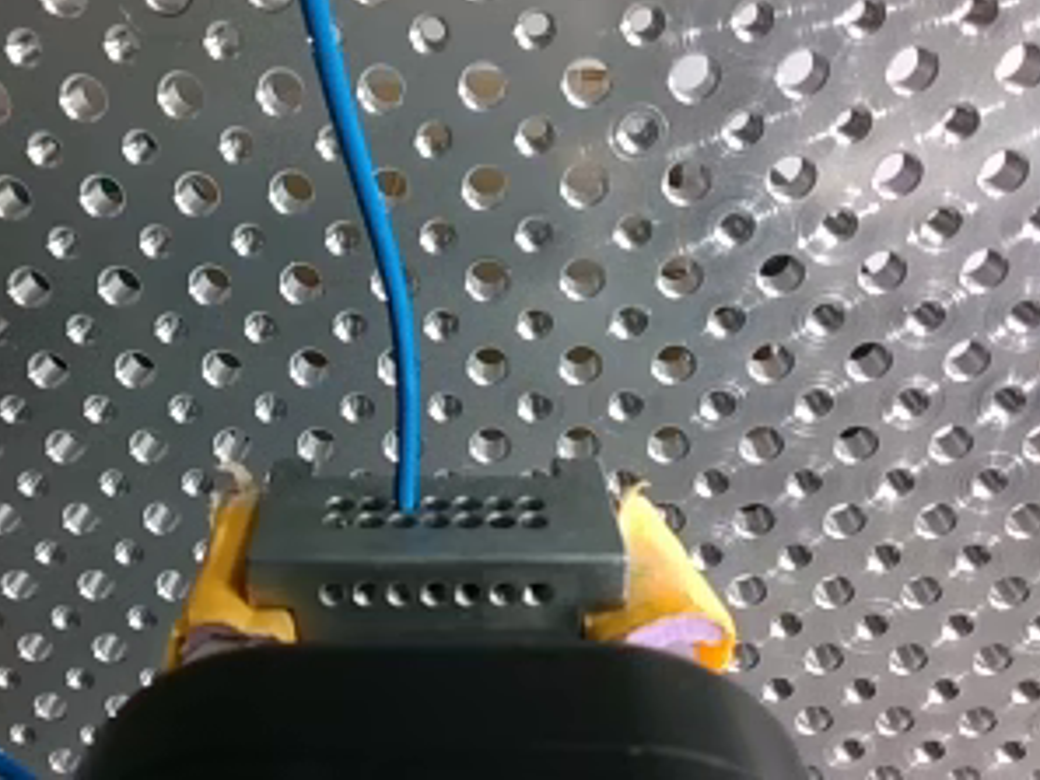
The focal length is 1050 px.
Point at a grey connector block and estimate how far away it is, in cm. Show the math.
Location: (481, 568)
Endpoints: (250, 552), (621, 552)
Apparent span = 621 − 250 = 371 px
Real span ≈ 4.3 cm
Depth = focal length × real span ÷ apparent span = 1050 × 4.3 ÷ 371 = 12.2 cm
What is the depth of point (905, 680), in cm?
26.4
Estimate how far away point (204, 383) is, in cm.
24.0
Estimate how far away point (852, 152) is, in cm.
20.7
